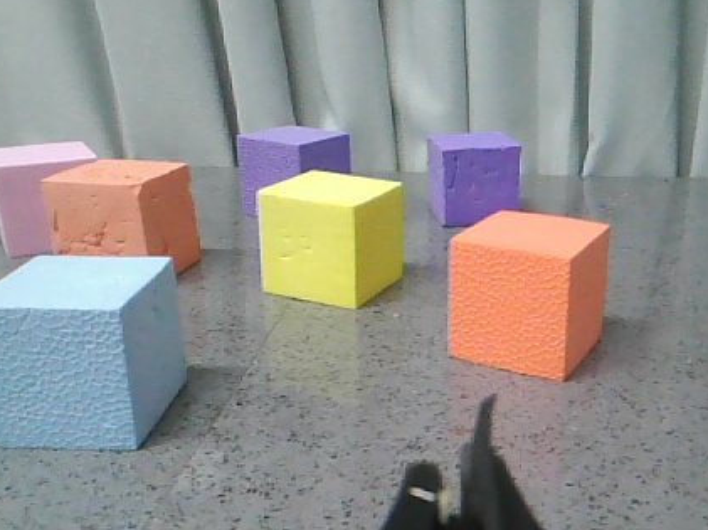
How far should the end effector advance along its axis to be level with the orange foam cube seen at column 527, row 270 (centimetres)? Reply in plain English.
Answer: To be level with the orange foam cube seen at column 527, row 270, the gripper must still advance 24.9 centimetres.
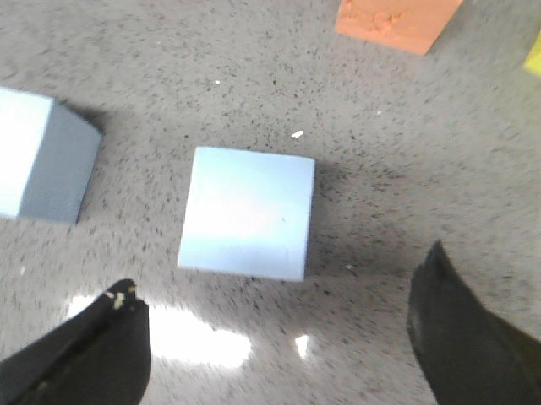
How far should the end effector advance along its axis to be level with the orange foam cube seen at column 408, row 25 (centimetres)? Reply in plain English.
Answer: To be level with the orange foam cube seen at column 408, row 25, the gripper must still advance 16.4 centimetres.
